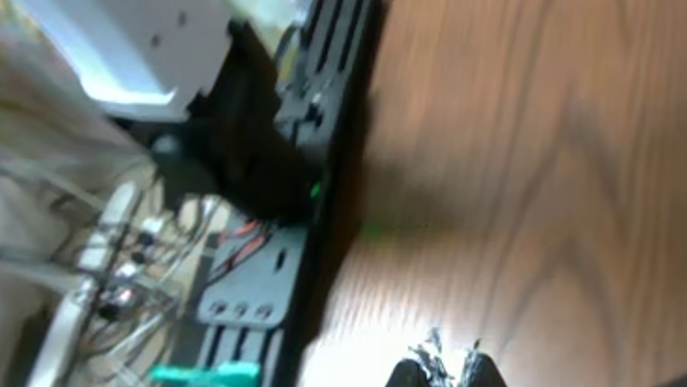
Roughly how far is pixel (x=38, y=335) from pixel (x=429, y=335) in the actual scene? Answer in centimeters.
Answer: approx. 161.2 centimetres
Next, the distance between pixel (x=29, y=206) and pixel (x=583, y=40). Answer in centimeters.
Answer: approx. 191.5 centimetres
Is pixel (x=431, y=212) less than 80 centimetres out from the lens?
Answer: yes
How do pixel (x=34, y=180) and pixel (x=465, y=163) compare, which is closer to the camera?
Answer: pixel (x=465, y=163)
